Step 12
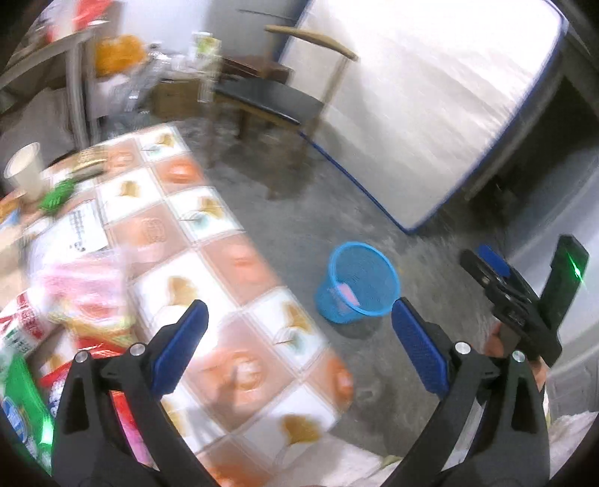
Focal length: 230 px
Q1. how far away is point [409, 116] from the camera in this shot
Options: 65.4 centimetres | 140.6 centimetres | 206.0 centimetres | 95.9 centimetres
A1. 95.9 centimetres

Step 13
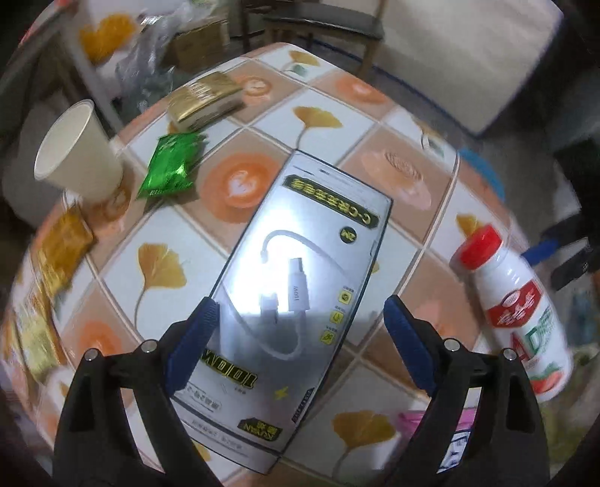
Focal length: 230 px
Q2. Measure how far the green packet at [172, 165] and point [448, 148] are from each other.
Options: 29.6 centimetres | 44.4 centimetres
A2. 29.6 centimetres

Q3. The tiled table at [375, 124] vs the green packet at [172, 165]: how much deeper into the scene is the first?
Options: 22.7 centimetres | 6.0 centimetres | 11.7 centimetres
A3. 6.0 centimetres

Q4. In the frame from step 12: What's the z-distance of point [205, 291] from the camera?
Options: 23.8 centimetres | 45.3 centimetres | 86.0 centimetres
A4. 23.8 centimetres

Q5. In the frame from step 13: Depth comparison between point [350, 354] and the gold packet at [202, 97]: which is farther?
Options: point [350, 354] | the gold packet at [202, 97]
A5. the gold packet at [202, 97]

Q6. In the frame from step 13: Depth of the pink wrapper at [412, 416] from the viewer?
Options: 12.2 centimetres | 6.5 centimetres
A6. 12.2 centimetres

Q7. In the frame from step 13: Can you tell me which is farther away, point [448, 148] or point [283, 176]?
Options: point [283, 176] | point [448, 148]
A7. point [448, 148]

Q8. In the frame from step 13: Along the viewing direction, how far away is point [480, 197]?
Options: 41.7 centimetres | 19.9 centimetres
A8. 19.9 centimetres

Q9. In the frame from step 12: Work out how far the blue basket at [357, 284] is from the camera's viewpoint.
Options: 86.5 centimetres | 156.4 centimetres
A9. 86.5 centimetres

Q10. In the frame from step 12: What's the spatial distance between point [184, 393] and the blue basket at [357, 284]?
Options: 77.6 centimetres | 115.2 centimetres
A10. 77.6 centimetres

